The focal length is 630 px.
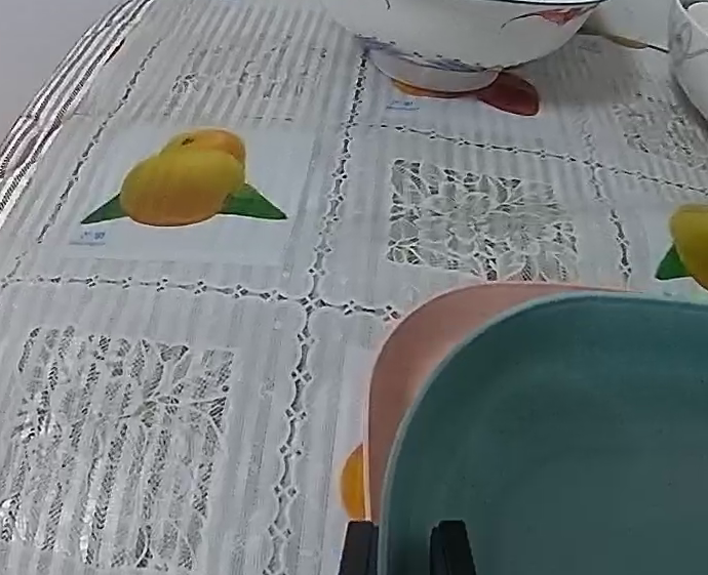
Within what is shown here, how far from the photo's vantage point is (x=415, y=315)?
0.19 m

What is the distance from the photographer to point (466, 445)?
0.13 meters

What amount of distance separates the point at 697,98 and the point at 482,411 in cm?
28.9

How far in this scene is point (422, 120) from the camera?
0.31m

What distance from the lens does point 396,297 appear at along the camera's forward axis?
23.2 cm

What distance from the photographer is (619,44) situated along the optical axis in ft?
1.31

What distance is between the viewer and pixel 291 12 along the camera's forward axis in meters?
0.38

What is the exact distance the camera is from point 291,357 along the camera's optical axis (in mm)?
214

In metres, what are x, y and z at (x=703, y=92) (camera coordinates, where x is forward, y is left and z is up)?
(0.306, -0.192, 0.117)

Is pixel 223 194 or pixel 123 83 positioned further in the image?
pixel 123 83

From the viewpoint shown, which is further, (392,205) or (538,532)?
(392,205)

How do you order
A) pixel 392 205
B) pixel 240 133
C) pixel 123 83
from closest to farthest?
pixel 392 205, pixel 240 133, pixel 123 83

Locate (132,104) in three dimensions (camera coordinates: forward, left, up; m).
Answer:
(0.309, 0.116, 0.099)

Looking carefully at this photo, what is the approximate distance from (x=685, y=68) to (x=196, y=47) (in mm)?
282

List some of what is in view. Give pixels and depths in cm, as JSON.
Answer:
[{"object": "pink plate", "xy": [411, 344], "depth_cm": 19.2}]

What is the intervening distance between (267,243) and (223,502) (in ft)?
0.35

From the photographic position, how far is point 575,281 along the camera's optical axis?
0.799 ft
